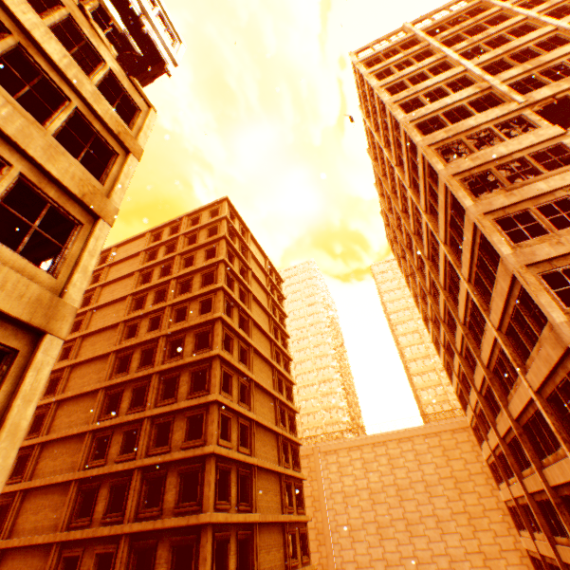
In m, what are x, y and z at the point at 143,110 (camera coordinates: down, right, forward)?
(-6.01, -4.88, 10.37)

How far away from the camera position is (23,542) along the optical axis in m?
17.9

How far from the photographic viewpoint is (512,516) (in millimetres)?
24848

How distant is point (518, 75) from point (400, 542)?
52.5 meters

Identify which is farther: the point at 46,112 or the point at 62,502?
the point at 62,502

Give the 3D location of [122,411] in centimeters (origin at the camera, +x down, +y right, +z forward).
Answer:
(894, -1153, 2129)

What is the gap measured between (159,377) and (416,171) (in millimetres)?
23508

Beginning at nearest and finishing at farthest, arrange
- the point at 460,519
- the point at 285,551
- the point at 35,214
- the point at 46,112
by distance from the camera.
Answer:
1. the point at 35,214
2. the point at 46,112
3. the point at 285,551
4. the point at 460,519

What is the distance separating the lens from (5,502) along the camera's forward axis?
67.3ft

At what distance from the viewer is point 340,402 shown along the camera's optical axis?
63.7 metres

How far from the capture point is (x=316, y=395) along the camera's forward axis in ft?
218

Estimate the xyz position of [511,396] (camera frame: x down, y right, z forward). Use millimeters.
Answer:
(5850, 11819, 16074)

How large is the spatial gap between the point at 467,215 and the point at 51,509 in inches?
1149

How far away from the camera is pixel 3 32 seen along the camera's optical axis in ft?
20.1

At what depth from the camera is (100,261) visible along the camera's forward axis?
116 ft

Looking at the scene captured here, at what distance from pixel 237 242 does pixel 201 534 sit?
23776 millimetres

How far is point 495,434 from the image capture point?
2048 cm

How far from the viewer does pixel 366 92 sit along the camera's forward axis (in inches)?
1019

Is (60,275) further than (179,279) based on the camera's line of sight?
No

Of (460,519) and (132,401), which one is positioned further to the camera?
(460,519)

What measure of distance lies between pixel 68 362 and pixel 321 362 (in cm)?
5328

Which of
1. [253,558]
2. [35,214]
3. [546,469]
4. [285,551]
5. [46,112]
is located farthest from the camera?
[285,551]

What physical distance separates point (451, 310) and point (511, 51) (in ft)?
53.8
